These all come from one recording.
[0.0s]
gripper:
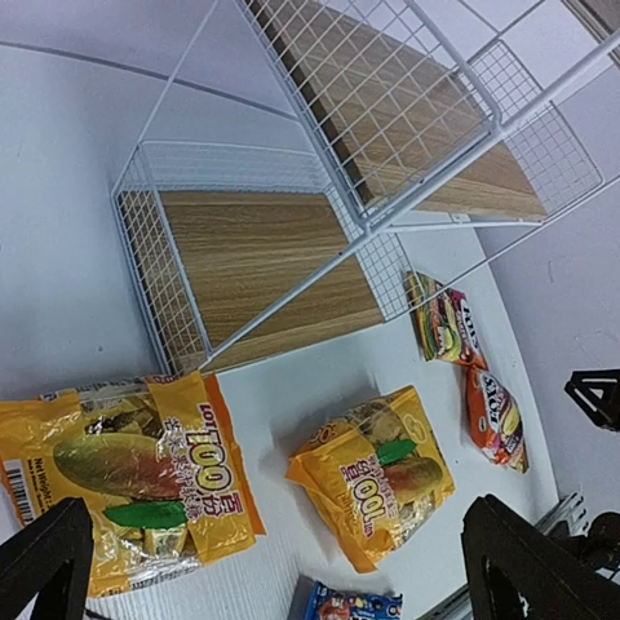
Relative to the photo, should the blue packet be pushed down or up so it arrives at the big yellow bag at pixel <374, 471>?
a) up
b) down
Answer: a
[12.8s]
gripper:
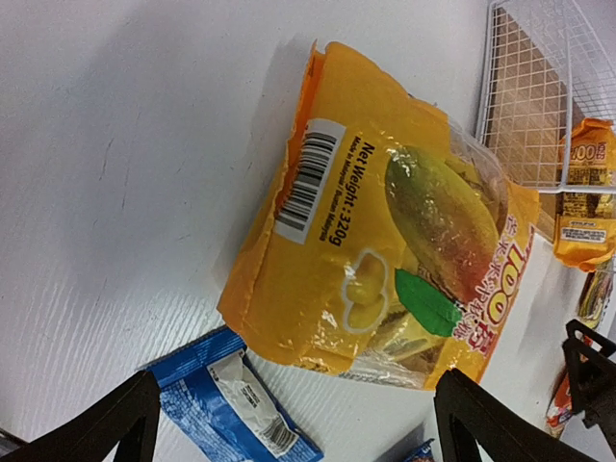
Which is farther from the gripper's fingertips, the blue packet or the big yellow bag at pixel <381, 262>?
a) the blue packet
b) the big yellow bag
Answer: a
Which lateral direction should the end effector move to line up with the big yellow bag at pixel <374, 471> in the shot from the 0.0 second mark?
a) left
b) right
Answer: b
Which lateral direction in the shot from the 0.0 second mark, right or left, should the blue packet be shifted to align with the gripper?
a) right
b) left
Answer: b
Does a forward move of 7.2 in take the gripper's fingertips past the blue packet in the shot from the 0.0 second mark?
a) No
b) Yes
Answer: b
